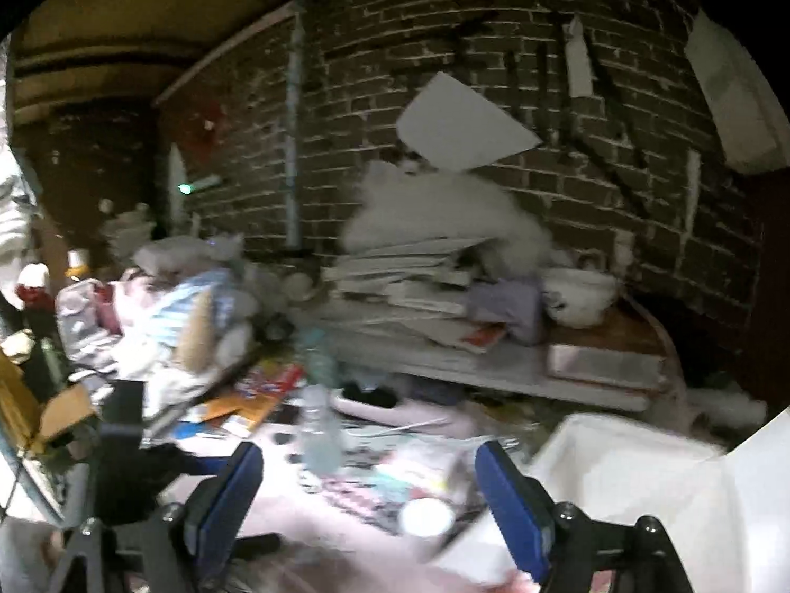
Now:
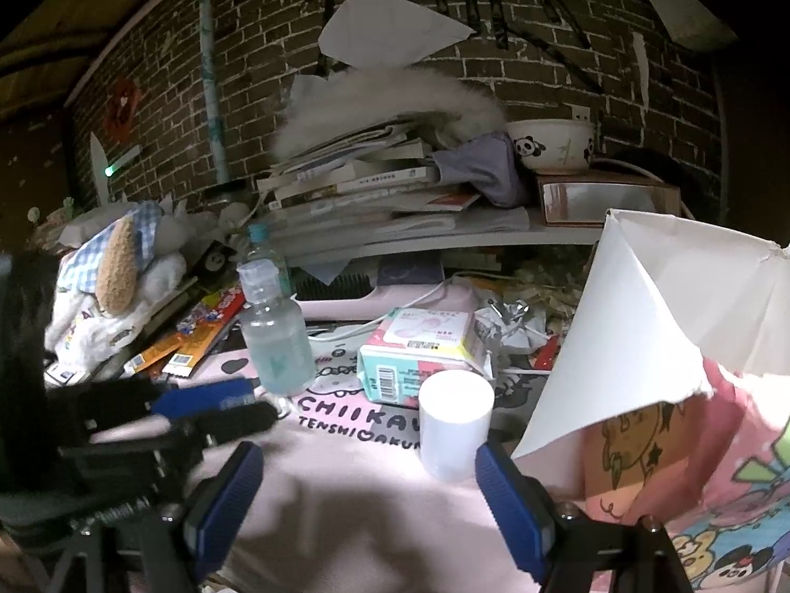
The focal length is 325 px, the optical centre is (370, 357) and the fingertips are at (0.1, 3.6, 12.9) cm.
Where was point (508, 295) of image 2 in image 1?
[505, 427]
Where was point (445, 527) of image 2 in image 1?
[406, 590]
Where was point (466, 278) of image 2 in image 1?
[477, 404]
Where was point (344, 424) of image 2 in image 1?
[355, 509]
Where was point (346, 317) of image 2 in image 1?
[375, 419]
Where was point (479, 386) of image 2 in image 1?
[443, 514]
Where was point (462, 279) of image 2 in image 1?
[473, 404]
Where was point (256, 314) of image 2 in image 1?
[307, 423]
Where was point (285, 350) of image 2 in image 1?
[325, 449]
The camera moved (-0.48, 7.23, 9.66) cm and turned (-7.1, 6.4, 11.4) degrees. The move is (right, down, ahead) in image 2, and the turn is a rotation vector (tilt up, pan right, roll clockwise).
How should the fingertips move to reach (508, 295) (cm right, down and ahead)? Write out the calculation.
Match in image 1: (505, 427)
Lens distortion: too large to triangulate
Estimated depth ≈ 31.2 cm
Right of the camera ≈ 14.3 cm
Down from the camera ≈ -6.4 cm
From the fingertips = (right, down, depth) − fingertips = (14.3, -6.4, 31.2) − (0.1, 3.6, 12.9) = (14.2, -10.0, 18.3) cm
Would closing now pinch that exact spot? no
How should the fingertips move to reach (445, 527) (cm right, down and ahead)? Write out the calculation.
Match in image 1: (406, 590)
Lens distortion: too large to triangulate
Estimated depth ≈ 15.2 cm
Right of the camera ≈ 4.0 cm
Down from the camera ≈ 9.0 cm
From the fingertips = (right, down, depth) − fingertips = (4.0, 9.0, 15.2) − (0.1, 3.6, 12.9) = (3.9, 5.4, 2.3) cm
Would closing now pinch that exact spot? no
